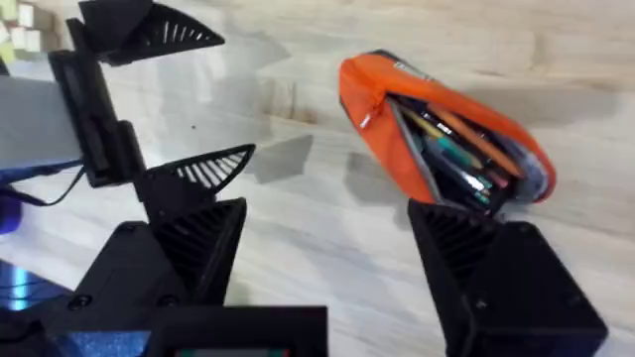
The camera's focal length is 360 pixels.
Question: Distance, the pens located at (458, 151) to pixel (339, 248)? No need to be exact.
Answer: ~19 cm

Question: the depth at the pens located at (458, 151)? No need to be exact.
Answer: ~36 cm

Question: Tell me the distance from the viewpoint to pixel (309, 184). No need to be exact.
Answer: ~46 cm

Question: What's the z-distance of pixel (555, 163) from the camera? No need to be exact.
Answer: ~37 cm

